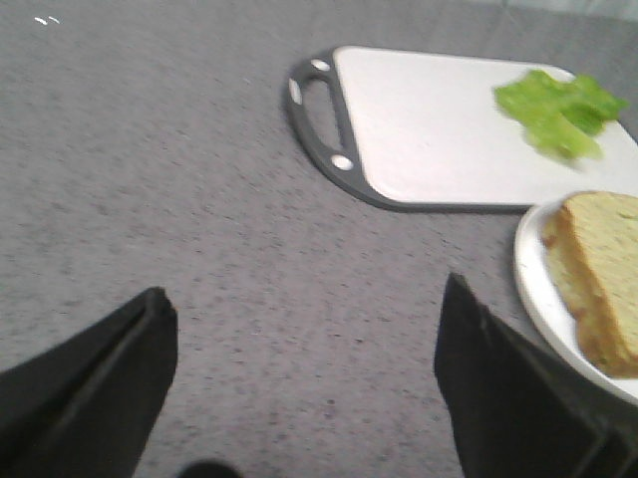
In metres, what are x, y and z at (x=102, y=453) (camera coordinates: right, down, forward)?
(-0.037, 0.040, 0.083)

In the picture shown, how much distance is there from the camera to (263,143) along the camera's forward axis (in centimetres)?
40.6

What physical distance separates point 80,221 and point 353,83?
28.3cm

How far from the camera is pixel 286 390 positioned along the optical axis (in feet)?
0.889

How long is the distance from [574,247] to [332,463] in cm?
22.7

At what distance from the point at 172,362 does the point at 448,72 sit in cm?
49.3

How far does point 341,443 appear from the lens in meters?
0.258

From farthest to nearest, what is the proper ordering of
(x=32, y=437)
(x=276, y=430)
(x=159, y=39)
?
1. (x=159, y=39)
2. (x=276, y=430)
3. (x=32, y=437)

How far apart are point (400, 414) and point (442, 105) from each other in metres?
0.317

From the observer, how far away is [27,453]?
64mm

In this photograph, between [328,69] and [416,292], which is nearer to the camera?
[416,292]

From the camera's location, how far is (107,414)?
0.273 feet

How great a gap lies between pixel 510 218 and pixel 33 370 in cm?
38.3

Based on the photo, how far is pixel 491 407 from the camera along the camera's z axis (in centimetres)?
9.4

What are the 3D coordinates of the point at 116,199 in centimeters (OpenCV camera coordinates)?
(-14.0, -1.2, 33.7)

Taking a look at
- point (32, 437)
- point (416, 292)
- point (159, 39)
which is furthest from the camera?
point (159, 39)

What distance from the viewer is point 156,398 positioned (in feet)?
0.342

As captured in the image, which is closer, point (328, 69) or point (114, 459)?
point (114, 459)

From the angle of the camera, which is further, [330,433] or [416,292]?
[416,292]

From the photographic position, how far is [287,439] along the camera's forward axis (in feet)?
0.834

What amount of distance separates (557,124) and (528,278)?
0.189 m

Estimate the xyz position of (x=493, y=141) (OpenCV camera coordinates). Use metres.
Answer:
(0.164, -0.071, 0.463)

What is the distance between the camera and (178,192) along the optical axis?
352mm
